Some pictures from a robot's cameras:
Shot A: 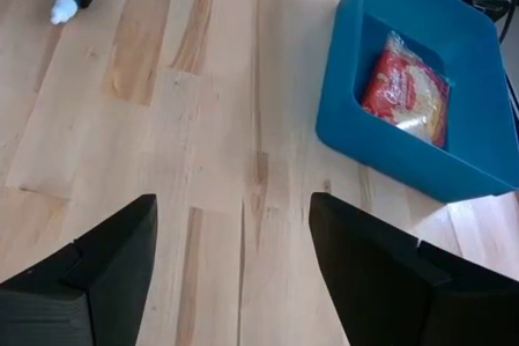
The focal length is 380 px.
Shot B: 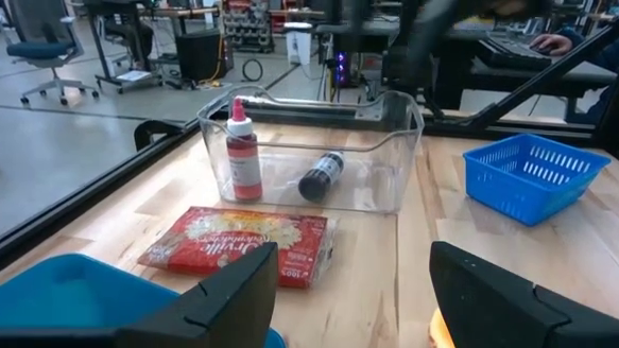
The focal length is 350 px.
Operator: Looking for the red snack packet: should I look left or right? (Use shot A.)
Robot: right
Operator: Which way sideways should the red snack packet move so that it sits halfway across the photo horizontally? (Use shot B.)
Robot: right
